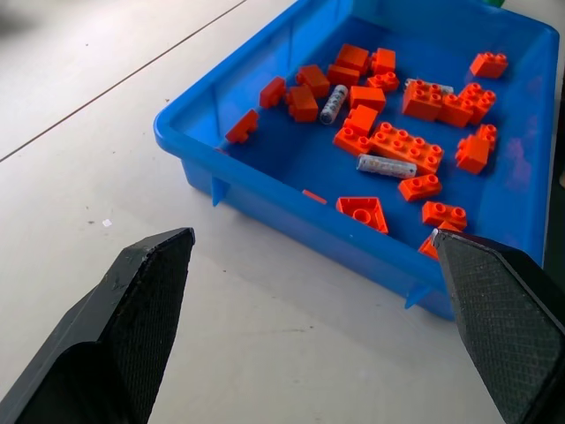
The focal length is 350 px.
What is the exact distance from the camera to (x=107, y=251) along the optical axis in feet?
0.702

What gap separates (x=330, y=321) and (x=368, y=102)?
0.197 meters

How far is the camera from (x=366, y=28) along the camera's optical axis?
398 millimetres

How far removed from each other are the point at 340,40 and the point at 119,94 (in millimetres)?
236

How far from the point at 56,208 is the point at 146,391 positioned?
19.5 cm

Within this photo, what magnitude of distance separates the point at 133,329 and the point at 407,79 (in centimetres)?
34.4

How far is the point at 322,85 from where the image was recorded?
308mm

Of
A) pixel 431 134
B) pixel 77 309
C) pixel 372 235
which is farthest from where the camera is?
pixel 431 134

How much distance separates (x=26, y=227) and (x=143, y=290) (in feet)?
0.629

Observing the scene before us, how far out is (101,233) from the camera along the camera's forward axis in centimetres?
21.9

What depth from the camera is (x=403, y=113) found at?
32.0 centimetres

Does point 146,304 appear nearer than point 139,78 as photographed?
Yes

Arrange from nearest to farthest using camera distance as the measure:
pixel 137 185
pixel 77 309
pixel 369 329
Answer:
pixel 77 309 < pixel 369 329 < pixel 137 185

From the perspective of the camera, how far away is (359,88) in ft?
1.022

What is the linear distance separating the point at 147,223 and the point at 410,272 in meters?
0.165

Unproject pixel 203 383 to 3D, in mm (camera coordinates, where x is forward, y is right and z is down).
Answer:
(180, -41, 87)

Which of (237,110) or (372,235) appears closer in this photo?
(372,235)

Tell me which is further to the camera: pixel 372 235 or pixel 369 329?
pixel 369 329

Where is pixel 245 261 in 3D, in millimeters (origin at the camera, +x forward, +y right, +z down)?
(224, -23, 30)

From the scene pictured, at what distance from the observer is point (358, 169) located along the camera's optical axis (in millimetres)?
273

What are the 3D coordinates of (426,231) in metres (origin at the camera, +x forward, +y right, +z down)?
(0.250, 0.104, 0.012)

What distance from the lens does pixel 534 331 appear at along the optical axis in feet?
0.199

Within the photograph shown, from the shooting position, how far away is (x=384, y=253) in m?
0.179
